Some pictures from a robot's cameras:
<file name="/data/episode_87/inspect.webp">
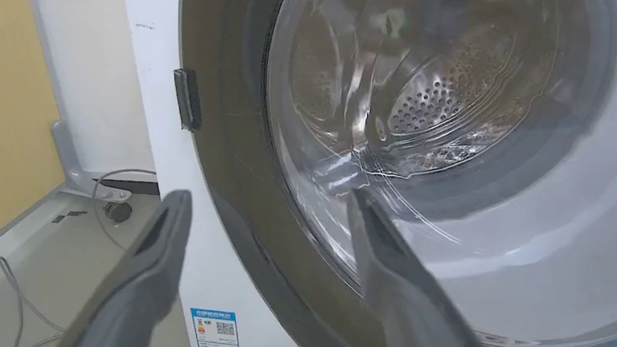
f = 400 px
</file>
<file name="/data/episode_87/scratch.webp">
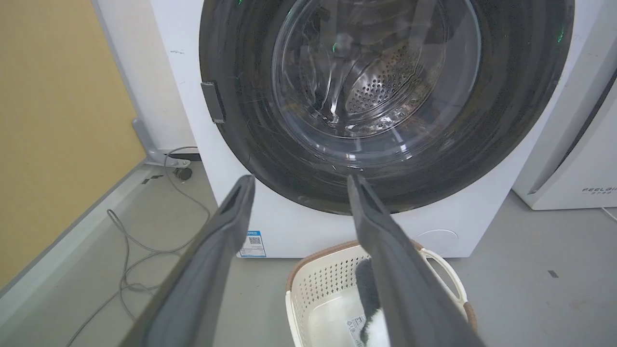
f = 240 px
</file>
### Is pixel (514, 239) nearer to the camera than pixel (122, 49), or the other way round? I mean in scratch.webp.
pixel (514, 239)

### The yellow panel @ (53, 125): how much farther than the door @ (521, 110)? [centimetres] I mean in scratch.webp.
32

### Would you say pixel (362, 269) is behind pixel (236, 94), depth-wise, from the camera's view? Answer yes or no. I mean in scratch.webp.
Yes.

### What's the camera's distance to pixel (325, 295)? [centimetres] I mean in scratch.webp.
55

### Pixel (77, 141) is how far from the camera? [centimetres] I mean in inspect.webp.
107

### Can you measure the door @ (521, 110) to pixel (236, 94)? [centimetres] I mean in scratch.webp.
42

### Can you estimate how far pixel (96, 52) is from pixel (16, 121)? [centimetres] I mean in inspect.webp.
25

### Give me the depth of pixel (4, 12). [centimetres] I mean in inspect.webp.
80

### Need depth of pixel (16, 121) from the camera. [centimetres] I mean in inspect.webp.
87

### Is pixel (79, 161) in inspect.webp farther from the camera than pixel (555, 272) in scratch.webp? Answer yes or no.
Yes.

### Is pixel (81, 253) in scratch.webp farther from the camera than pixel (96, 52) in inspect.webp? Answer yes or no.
No.

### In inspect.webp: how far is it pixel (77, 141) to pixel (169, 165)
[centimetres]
79

